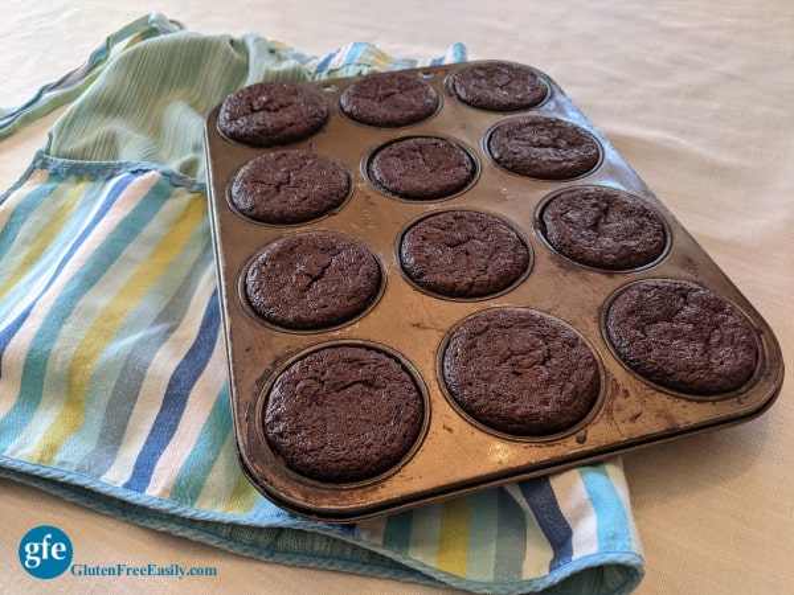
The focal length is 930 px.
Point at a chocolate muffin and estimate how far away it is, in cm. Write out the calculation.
Position in the image: (343, 414)
Edge pixels: (265, 426), (422, 402)
Apparent size = sqrt((422 - 265)^2 + (426 - 402)^2) = 159 px
Actual size ≈ 7.0 cm
Distance from the camera = focal length * actual size / apparent size = 930 * 7.0 / 159 = 40.9 cm
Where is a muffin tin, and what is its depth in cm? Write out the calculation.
Position in the image: (437, 316)
Edge pixels: (219, 273), (782, 368)
Apparent size = sqrt((782 - 219)^2 + (368 - 273)^2) = 571 px
Actual size ≈ 27.2 cm
Distance from the camera = focal length * actual size / apparent size = 930 * 27.2 / 571 = 44.3 cm
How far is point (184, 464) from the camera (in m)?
0.413
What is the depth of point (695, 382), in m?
0.418
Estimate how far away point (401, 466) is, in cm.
39.2
